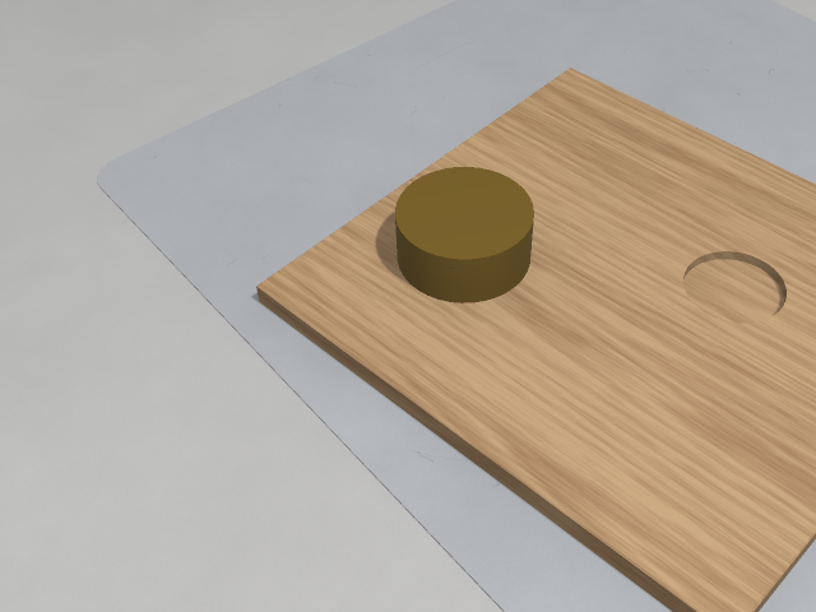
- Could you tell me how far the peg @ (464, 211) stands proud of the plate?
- 2.0 cm
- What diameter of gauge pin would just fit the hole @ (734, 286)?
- 3.3 cm
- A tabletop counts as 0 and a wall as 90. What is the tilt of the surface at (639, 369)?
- 0°
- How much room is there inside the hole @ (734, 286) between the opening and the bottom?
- 0.4 cm
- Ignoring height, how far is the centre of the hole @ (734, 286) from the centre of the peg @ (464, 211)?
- 9.0 cm
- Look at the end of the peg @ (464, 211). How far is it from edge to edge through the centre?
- 4.6 cm
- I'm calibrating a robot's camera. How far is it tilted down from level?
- 47°
